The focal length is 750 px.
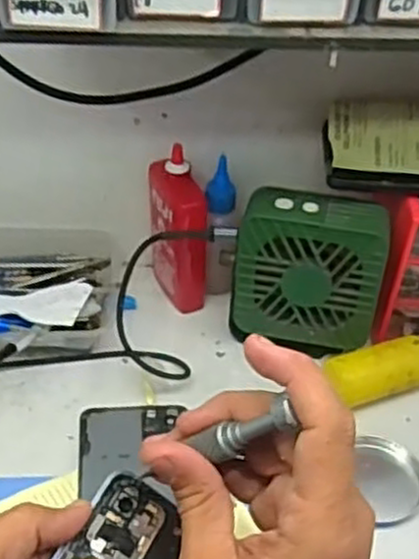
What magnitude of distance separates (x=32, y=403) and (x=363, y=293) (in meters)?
0.234

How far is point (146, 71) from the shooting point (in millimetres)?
498

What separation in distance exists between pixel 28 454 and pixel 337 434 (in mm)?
262

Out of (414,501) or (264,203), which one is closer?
(414,501)

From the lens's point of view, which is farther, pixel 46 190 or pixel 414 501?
pixel 46 190

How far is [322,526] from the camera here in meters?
0.266

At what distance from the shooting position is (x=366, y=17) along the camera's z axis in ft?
1.241

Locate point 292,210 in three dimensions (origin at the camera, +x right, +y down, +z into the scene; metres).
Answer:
(0.053, -0.042, 0.493)

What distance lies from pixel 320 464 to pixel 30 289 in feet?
1.076

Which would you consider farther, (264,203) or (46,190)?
(46,190)

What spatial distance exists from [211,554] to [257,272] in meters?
0.251

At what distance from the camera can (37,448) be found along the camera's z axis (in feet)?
1.552

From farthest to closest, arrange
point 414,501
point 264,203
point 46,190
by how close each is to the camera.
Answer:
point 46,190, point 264,203, point 414,501

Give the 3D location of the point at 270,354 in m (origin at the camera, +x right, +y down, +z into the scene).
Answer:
(0.023, 0.029, 0.287)

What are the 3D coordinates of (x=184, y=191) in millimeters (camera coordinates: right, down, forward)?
(-16, -57, 526)

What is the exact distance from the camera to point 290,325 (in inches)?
20.79

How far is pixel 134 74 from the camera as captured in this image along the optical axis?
1.631ft

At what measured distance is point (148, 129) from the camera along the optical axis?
543 millimetres

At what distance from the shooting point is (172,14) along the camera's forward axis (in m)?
0.375

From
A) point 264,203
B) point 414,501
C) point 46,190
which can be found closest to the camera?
point 414,501

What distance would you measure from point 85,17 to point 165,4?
0.038 meters

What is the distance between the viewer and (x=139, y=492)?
0.353 metres

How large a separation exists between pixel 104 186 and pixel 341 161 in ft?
0.588
